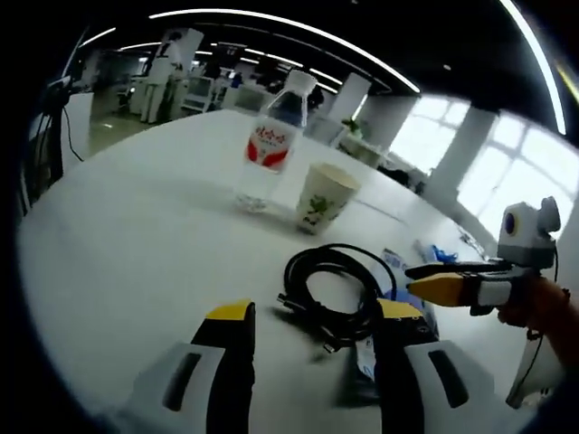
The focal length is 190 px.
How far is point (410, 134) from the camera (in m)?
3.401
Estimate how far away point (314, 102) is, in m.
2.249
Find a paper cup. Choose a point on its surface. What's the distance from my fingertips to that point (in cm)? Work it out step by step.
Where the fingertips would meet: at (305, 295), depth ≈ 12.4 cm
Paper cup: at (328, 190), depth ≈ 21.5 cm
Forward = object depth - fingertip depth = 21.5 - 12.4 = 9.1 cm
Right of the fingertips ≈ 2.5 cm
Down from the fingertips ≈ -8.6 cm
Total distance = sqrt(forward^2 + right^2 + down^2) = sqrt(9.1^2 + 2.5^2 + (-8.6)^2) = 12.8 cm
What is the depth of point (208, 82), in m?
1.806
